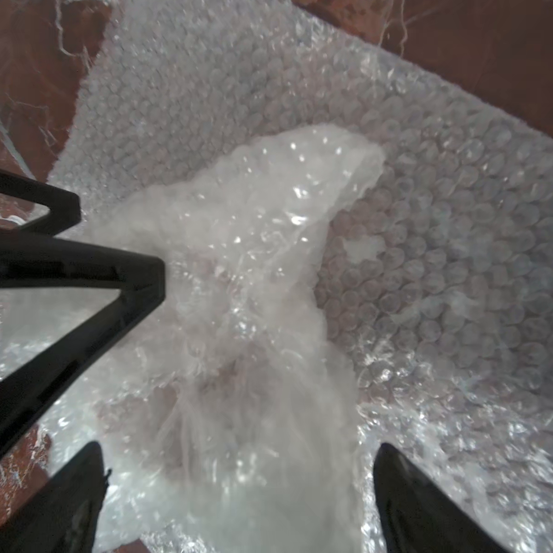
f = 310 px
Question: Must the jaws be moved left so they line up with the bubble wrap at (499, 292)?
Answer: no

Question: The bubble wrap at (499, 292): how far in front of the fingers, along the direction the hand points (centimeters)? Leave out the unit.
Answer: 6.8

